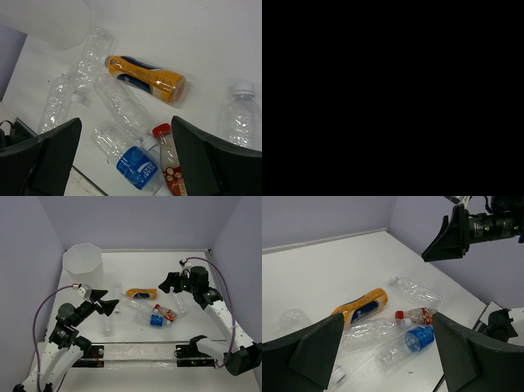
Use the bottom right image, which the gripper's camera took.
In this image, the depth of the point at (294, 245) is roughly 25.5 inches.
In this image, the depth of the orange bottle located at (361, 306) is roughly 18.1 inches.
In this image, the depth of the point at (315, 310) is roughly 18.5 inches.
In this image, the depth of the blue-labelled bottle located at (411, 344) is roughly 18.5 inches.
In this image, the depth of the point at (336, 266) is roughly 24.6 inches.
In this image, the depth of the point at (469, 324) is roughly 24.8 inches.
